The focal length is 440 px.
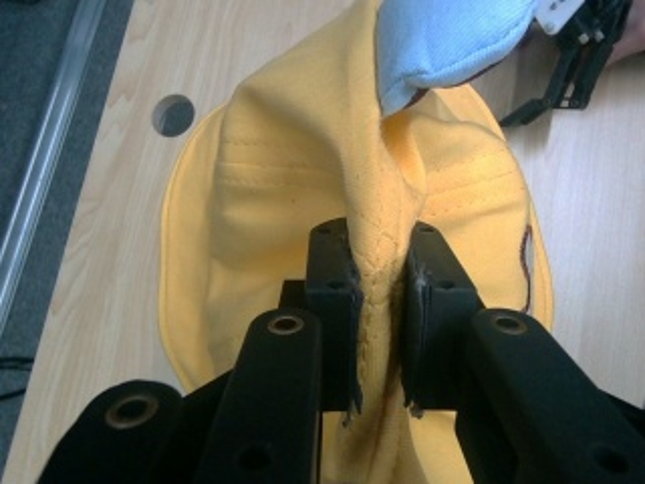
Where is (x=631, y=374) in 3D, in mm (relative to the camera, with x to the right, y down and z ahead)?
(271, 115, 374)

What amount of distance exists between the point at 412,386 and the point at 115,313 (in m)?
0.442

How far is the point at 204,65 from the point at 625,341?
1.654 feet

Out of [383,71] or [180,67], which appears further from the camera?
[180,67]

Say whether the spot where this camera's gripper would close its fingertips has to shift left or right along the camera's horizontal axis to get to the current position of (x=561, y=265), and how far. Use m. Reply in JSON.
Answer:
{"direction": "right", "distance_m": 0.209}

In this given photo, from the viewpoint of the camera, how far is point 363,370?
3.50 inches

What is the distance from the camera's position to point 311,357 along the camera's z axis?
0.065 metres

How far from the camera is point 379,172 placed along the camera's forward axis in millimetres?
90

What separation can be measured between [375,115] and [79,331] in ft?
1.543

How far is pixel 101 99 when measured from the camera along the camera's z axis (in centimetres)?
123.6

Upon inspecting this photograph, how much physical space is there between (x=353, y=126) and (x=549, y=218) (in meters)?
0.377

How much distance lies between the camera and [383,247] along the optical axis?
0.090 meters

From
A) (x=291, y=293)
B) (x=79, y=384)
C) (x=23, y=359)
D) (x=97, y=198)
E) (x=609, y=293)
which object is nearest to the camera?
(x=291, y=293)

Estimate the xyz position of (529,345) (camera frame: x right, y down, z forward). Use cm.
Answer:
(3.2, 1.6, 6.7)

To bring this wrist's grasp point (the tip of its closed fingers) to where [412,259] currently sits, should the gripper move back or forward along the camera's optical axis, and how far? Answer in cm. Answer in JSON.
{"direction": "back", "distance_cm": 2.3}

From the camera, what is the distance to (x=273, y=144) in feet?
0.426

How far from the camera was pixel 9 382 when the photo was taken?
1127 millimetres

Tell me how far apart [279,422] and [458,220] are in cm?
9.8

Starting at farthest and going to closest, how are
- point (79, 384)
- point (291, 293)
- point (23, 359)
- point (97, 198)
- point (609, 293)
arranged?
point (23, 359), point (97, 198), point (79, 384), point (609, 293), point (291, 293)

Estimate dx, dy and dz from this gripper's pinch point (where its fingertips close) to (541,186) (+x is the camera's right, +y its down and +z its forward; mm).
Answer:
(197, -61, 299)

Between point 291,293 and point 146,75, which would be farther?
point 146,75

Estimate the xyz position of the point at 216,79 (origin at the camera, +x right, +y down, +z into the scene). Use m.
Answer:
(-0.117, -0.180, 0.485)

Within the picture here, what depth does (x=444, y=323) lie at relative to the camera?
0.080m

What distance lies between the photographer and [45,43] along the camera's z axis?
1293 mm

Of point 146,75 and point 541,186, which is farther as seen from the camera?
point 146,75

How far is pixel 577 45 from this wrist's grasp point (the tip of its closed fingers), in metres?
0.352

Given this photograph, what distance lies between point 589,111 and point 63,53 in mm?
1395
